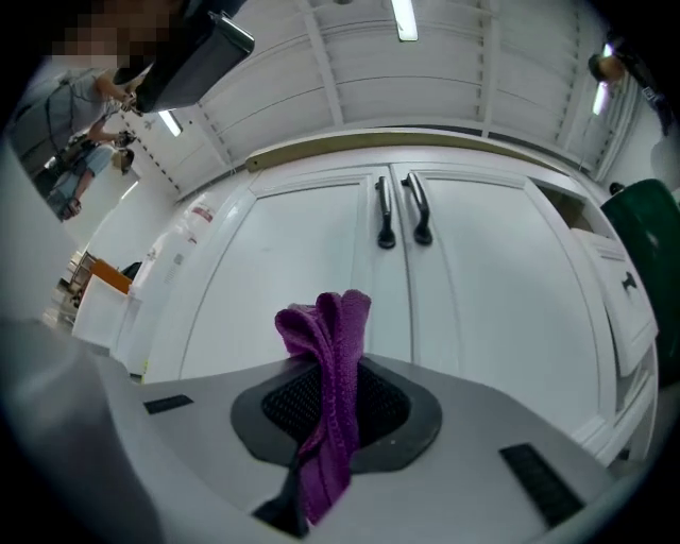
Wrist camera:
closer one? the sink cabinet seen at (308, 244) / the handles seen at (385, 218)
Tell me briefly.
Answer:
The handles is nearer the lens.
closer one? the surface at (466, 217) / the purple cloth seen at (330, 351)
Tell me briefly.
Answer:
The purple cloth seen at (330, 351) is nearer the lens.
closer one? the surface at (317, 257) / the surface at (240, 191)
Tell me briefly.
Answer:
The surface at (317, 257) is nearer the lens.
closer one? the surface at (197, 294) / the surface at (219, 253)
Tell me briefly.
Answer:
The surface at (197, 294) is nearer the lens.
closer one? the surface at (244, 295) / the surface at (277, 214)
Tell me briefly.
Answer:
The surface at (244, 295) is nearer the lens.
